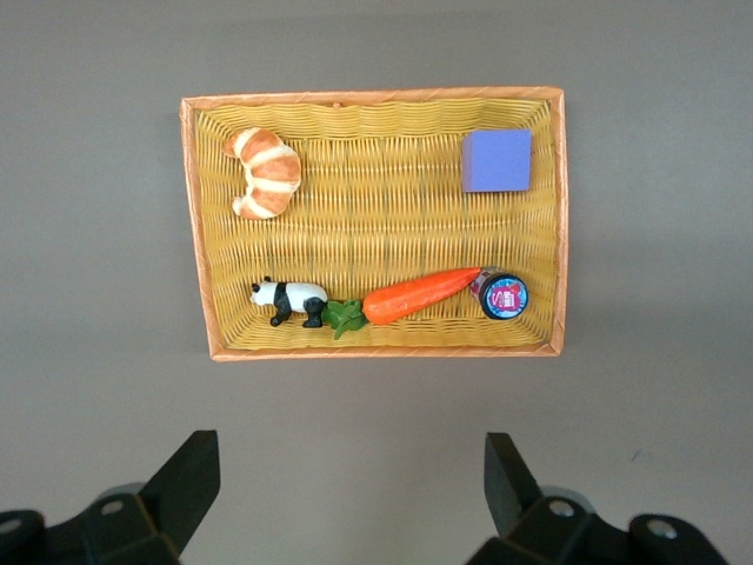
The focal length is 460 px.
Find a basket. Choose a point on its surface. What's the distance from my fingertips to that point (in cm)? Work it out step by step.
Where the fingertips would meet: pixel (351, 460), depth ~ 16.4 cm
Basket: pixel (380, 214), depth ~ 53.8 cm
Ahead = object depth - fingertip depth = 53.8 - 16.4 = 37.4 cm
Right of the fingertips ~ 1.1 cm
Down from the fingertips ~ -14.8 cm
Distance = sqrt(ahead**2 + right**2 + down**2) = sqrt(37.4**2 + 1.1**2 + (-14.8)**2) = 40.2 cm
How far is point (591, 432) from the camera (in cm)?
58.1
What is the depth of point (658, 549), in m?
0.090
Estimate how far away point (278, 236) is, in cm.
54.4
